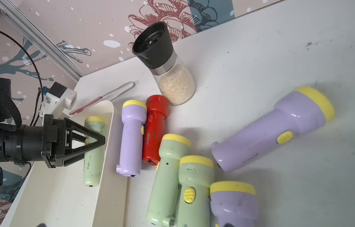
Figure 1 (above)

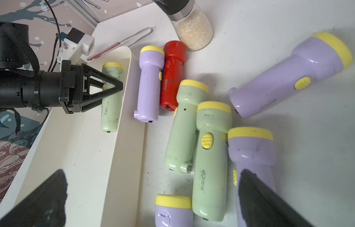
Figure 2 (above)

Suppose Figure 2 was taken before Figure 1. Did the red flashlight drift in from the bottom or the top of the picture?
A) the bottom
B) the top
B

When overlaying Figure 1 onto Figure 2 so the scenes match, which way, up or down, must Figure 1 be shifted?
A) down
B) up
B

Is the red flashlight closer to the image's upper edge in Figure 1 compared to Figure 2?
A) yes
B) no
B

